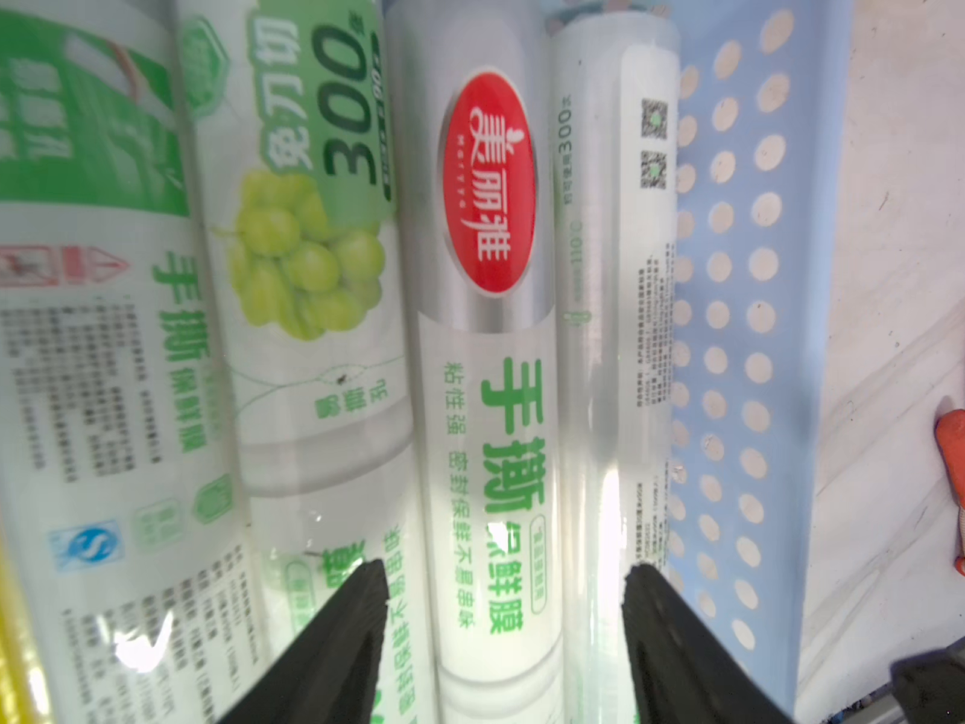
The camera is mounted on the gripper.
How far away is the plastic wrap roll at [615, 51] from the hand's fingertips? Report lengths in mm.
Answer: approximately 143 mm
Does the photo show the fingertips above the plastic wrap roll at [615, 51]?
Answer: no
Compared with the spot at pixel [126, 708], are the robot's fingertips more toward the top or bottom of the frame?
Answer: top
